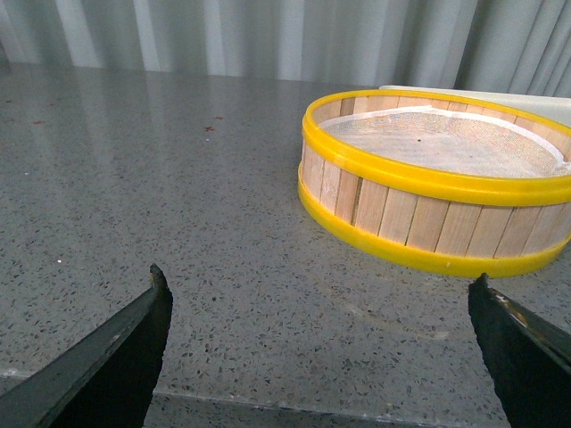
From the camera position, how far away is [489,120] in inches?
13.93

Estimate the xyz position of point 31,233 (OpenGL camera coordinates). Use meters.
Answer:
(-0.176, -0.010, -0.244)

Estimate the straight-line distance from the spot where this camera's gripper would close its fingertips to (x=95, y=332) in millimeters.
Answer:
56

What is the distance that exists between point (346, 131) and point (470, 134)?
12.8cm

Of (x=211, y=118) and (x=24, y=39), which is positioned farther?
(x=24, y=39)

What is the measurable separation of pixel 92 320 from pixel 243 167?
0.691 feet

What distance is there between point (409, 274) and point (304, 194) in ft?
0.335

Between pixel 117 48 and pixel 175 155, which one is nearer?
pixel 175 155

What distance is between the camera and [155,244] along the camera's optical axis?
23.9cm

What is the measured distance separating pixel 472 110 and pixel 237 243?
0.285 m

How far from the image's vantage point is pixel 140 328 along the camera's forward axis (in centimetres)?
8.0

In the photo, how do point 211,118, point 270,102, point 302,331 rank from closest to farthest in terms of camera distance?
point 302,331 → point 211,118 → point 270,102

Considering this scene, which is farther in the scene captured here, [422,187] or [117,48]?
[117,48]

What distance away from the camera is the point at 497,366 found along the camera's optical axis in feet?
0.288

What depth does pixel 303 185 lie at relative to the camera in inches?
11.37

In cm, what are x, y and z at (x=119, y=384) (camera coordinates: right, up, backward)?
(-3.5, -3.5, -7.4)

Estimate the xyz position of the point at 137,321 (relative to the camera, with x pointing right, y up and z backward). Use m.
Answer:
(-0.033, -0.023, -0.079)

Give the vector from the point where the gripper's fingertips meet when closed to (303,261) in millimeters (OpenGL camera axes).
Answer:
(3, -6, -130)

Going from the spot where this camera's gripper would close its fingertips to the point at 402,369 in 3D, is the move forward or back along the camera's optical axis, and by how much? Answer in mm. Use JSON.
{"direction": "forward", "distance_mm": 64}

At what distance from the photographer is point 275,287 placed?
0.687 feet

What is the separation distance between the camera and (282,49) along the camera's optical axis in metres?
0.711

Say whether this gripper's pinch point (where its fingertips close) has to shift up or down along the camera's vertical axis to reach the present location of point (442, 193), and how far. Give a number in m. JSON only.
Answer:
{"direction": "up", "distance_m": 0.035}

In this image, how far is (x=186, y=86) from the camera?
671 millimetres

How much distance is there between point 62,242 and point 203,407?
0.157 metres

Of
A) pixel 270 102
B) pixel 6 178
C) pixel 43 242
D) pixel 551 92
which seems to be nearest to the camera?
pixel 43 242

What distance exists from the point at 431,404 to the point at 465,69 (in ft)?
2.488

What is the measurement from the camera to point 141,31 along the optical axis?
0.698 meters
